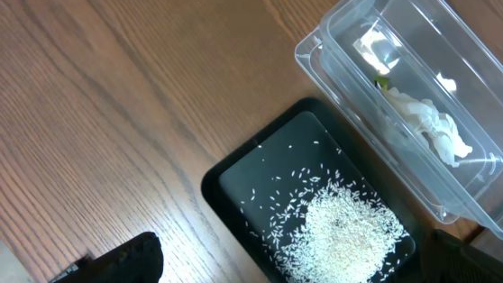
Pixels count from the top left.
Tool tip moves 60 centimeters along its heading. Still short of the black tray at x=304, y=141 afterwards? No.
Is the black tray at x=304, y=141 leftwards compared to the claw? No.
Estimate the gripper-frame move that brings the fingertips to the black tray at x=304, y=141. 1.9 centimeters to the right / 10.2 centimeters down / 29.0 centimeters forward.
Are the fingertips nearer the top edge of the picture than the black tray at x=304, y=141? No.
